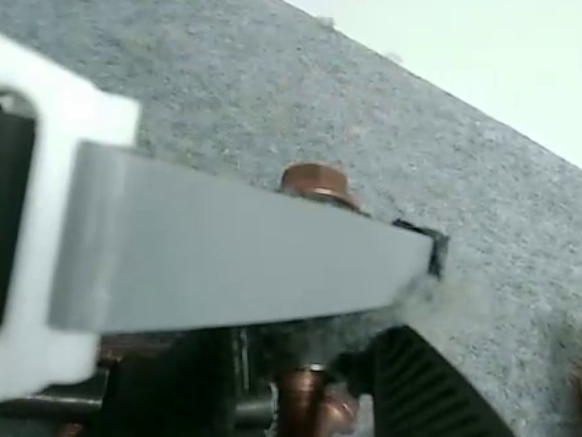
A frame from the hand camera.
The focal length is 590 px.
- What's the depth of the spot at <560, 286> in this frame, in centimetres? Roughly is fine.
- Roughly 31 centimetres from the viewpoint.
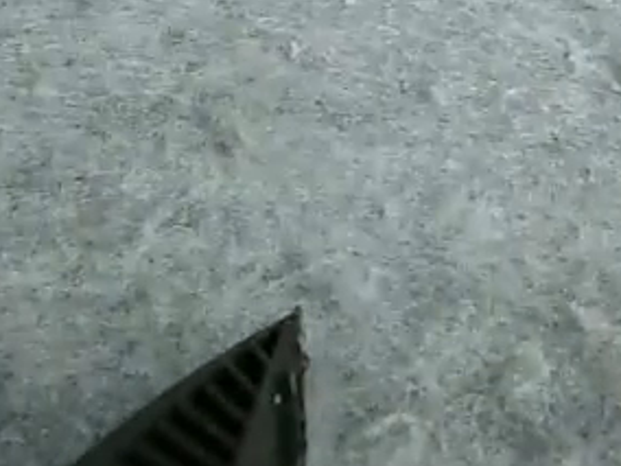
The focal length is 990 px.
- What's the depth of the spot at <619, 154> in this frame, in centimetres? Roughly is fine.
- Roughly 26 centimetres from the viewpoint.
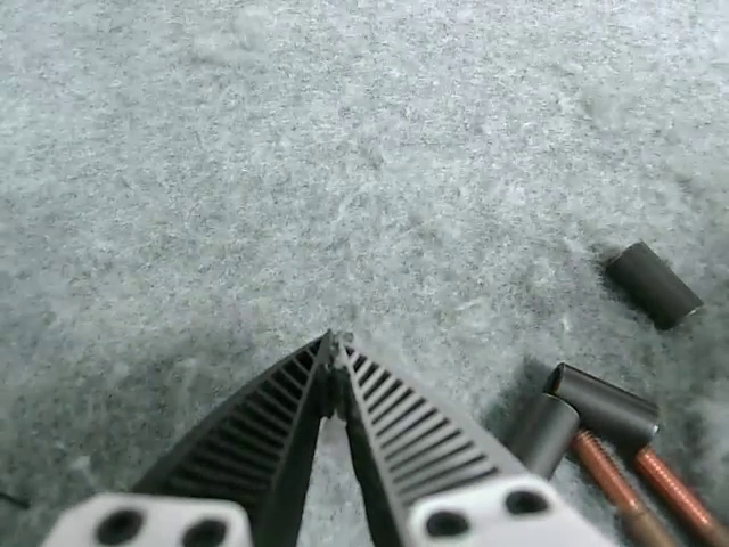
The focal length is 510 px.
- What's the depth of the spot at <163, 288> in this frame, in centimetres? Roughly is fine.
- Roughly 19 centimetres from the viewpoint.
